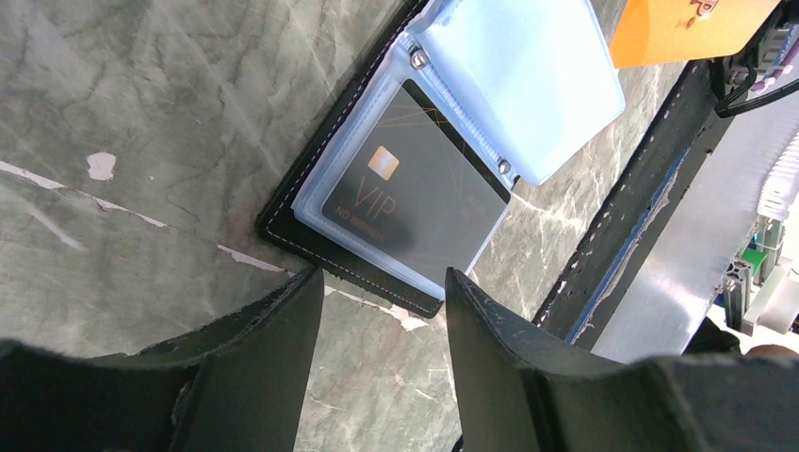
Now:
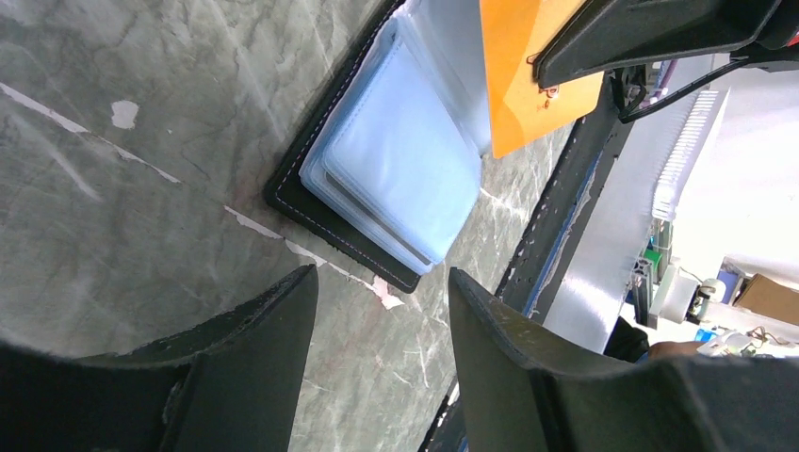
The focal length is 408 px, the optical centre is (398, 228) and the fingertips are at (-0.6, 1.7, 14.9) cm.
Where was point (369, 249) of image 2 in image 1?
[379, 277]
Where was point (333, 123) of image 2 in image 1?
[332, 151]
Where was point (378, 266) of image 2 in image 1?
[390, 294]
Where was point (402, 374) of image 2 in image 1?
[426, 391]
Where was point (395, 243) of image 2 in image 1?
[408, 270]
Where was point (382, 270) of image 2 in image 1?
[395, 298]
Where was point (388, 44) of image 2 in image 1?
[399, 61]
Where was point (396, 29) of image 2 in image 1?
[411, 41]
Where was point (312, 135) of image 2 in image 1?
[307, 165]
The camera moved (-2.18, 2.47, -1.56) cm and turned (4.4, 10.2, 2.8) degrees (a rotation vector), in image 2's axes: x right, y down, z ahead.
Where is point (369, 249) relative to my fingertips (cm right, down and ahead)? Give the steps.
In image 1: (379, 277)
Lens distortion: small
Corrected for the turn = (379, 277) rotated by (-4.4, -10.2, -2.8) degrees = (307, 314)
Shift in y = 314 - 249 = 65 px
Pixels from centre = 314 - 228 = 86 px
Depth = (focal length * move down - pixels from centre * move ahead) / shift = (408 * 2.47 - 86 * (-1.56)) / 65 = (1007.76 - (-134.16)) / 65 = 1141.92 / 65 = 17.6 cm
Right of the camera = (x - centre x) * depth / focal length = (369 - 398) * 17.6 / 408 = -1.3 cm
Down from the camera = (y - centre y) * depth / focal length = (249 - 228) * 17.6 / 408 = 0.9 cm
Offset = (right, down, depth) - fingertips = (-1.3, 0.9, 17.6) - (-0.6, 1.7, 14.9) = (-0.7, -0.8, 2.7) cm
Between the fingers? no
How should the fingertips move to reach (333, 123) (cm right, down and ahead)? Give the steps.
In image 1: (332, 151)
Lens distortion: small
Corrected for the turn = (332, 151) rotated by (-4.4, -10.2, -2.8) degrees = (253, 186)
Shift in x = 253 - 333 = -80 px
Pixels from centre = 253 - 398 = -145 px
Depth = (focal length * move right - pixels from centre * move ahead) / shift = (408 * (-2.18) - (-145) * (-1.56)) / (-80) = (-889.44 - 226.2) / (-80) = -1115.64 / (-80) = 13.9 cm
Right of the camera = (x - centre x) * depth / focal length = (333 - 398) * 13.9 / 408 = -2.2 cm
Down from the camera = (y - centre y) * depth / focal length = (123 - 228) * 13.9 / 408 = -3.6 cm
Offset = (right, down, depth) - fingertips = (-2.2, -3.6, 13.9) - (-0.6, 1.7, 14.9) = (-1.6, -5.3, -1.0) cm
Between the fingers? no
